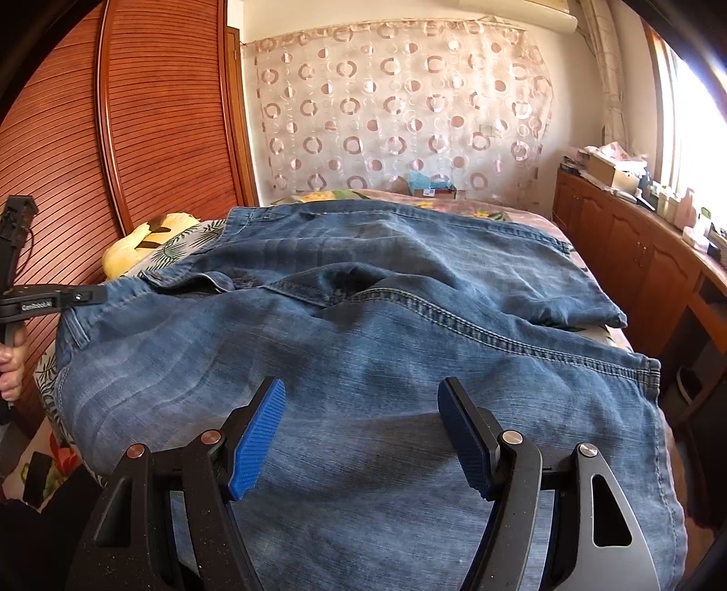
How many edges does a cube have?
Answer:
12 edges
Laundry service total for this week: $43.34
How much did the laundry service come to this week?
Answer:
$43.34
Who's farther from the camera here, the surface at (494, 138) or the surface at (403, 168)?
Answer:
the surface at (403, 168)
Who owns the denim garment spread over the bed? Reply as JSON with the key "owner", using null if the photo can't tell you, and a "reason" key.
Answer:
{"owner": null, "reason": "The photo does not show who owns the garment."}
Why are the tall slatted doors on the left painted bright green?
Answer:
The tall slatted doors aren't green; they are reddish-brown.
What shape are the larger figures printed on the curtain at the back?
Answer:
Round rings
